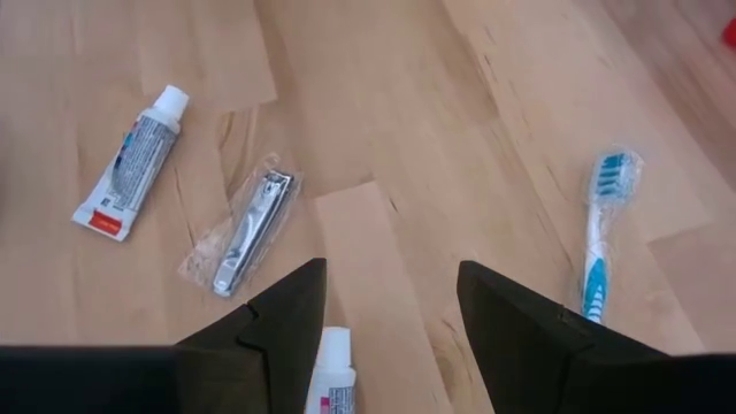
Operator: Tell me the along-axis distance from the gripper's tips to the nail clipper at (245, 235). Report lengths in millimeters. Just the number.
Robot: 103
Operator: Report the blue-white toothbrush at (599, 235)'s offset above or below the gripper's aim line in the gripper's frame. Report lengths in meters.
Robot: down by 0.033
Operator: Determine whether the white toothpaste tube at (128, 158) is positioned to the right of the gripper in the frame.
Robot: No.
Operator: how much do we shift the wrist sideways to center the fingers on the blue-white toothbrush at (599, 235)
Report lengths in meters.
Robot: right by 0.124
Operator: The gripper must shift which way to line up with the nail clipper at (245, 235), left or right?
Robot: left
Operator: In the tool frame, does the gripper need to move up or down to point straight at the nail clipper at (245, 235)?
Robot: down
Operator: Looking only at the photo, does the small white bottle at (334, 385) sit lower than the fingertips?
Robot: Yes.
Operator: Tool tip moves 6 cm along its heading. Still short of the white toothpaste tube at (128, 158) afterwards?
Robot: Yes.
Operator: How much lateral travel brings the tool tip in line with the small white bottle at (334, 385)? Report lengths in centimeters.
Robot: left by 2.6
